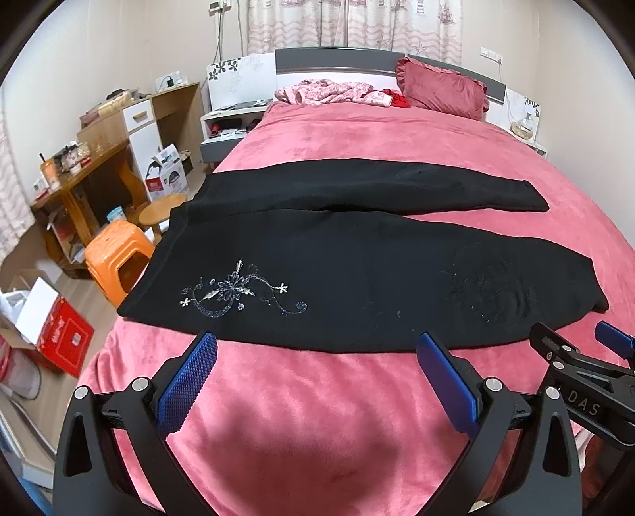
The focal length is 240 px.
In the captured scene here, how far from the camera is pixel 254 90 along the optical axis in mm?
1388

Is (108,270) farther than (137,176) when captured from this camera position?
No

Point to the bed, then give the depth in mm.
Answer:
(357, 135), 655 mm

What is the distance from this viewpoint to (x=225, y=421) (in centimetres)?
16.8

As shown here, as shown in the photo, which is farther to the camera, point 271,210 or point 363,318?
point 271,210

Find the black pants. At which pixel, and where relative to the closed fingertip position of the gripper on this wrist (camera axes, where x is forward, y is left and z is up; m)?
(357,274), offset (0.136, -0.043, 0.024)

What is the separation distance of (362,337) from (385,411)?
0.242 feet

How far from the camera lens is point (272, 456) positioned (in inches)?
5.83

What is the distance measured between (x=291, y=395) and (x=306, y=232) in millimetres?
194

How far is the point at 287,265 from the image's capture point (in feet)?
0.900

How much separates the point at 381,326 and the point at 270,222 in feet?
0.627

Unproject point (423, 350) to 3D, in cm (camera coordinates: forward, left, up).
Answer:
(10.1, -4.9, -4.0)

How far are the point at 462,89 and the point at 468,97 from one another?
0.072 metres

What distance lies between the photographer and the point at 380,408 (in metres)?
0.176

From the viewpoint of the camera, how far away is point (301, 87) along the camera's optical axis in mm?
1159

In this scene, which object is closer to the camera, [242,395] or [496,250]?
[242,395]

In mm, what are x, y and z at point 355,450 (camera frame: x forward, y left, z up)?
(152, -30, -147)

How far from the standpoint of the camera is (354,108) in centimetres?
102.3

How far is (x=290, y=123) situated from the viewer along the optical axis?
0.790 m
